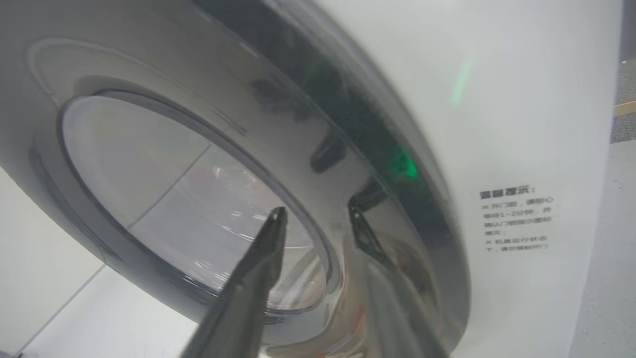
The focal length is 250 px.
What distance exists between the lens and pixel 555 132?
0.09 metres

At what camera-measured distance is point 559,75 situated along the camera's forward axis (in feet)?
0.28

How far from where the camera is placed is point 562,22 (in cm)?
7.7

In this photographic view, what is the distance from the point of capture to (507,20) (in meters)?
0.08

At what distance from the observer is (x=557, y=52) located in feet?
0.27

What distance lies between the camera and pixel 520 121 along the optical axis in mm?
92

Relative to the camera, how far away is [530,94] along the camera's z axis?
9.1 cm
